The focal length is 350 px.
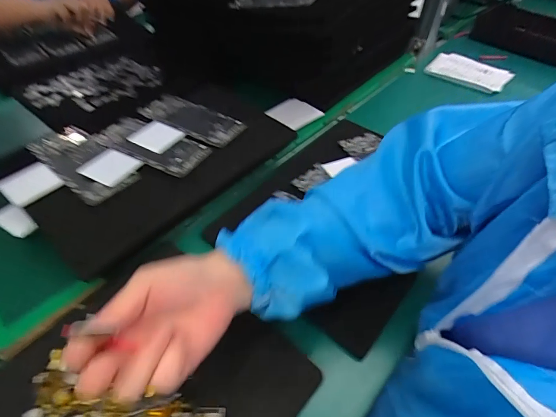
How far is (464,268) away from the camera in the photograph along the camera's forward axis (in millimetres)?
315

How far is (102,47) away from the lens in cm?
78.4

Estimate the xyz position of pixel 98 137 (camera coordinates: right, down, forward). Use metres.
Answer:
(-0.256, -0.101, 0.494)

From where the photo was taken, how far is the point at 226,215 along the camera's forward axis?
0.48m

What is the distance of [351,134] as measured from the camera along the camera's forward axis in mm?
586

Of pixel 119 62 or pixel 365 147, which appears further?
pixel 119 62

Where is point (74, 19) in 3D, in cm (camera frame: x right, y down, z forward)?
(-46.1, -42.7, 78.4)

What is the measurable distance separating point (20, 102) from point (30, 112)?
0.143ft

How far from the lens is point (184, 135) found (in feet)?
1.67

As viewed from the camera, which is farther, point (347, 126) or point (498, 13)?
point (498, 13)

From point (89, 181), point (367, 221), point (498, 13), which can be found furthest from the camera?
point (498, 13)

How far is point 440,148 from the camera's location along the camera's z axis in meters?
0.32

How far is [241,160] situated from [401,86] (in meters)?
0.41

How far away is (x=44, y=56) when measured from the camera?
0.75 m

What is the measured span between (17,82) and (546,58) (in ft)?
3.81

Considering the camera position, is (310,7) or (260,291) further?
(310,7)

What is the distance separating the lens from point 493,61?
782mm

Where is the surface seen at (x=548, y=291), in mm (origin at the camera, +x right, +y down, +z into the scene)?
(169, 52, 216)

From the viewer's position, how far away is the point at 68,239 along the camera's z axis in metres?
0.41

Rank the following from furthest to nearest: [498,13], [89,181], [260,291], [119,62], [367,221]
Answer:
[498,13] > [119,62] > [89,181] > [367,221] > [260,291]

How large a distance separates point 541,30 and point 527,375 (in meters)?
0.95

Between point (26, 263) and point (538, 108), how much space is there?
520mm

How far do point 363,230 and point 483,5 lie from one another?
1085 mm
